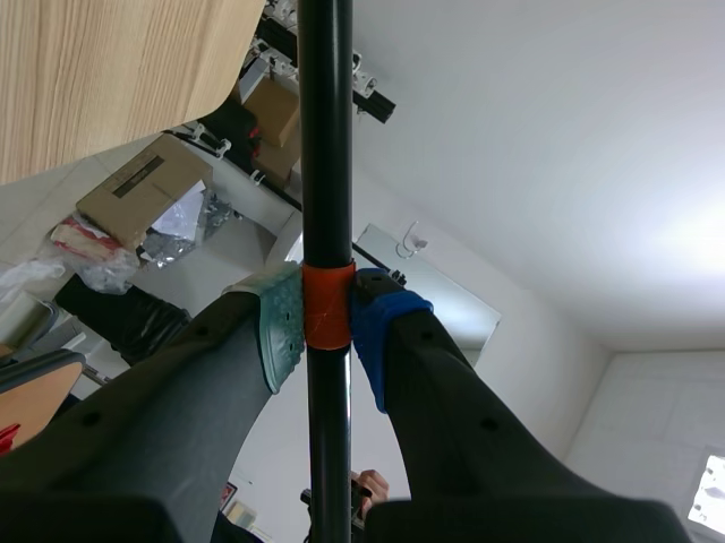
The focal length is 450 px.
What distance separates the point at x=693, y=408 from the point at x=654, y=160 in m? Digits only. 1.20
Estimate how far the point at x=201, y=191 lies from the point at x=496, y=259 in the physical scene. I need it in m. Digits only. 1.56
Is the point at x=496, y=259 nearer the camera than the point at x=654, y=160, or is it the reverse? point at x=654, y=160
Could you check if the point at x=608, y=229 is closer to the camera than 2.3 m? yes
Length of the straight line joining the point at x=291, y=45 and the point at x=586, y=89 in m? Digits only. 1.04
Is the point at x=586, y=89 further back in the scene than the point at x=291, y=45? no
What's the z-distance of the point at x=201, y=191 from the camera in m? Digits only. 1.88
